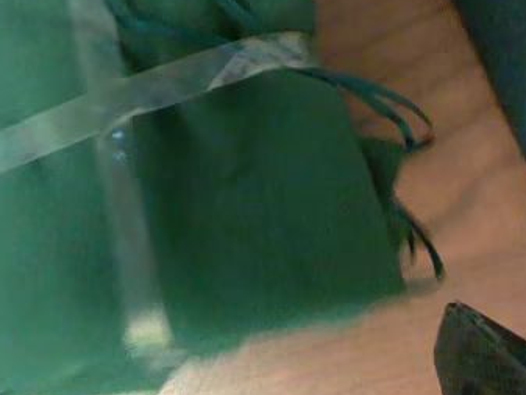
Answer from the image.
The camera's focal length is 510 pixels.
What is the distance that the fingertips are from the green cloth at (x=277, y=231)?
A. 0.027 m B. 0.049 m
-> B
